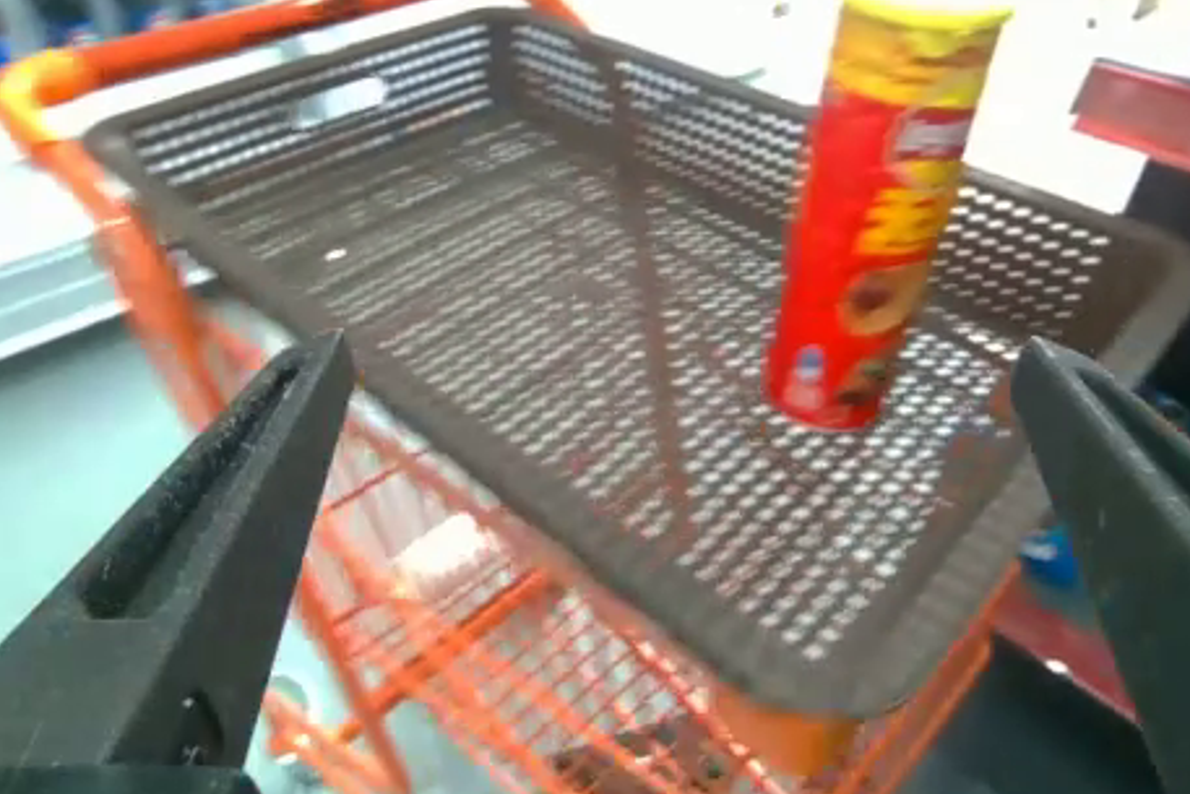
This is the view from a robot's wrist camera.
How wide must the gripper open to fit around the can @ (881, 206)? Use inches.
2.4

Depth estimate for the basket @ (433, 272), please. Use inches.
20.7

Can you tell how far the can @ (881, 206) is from the camera? Use inches.
13.5

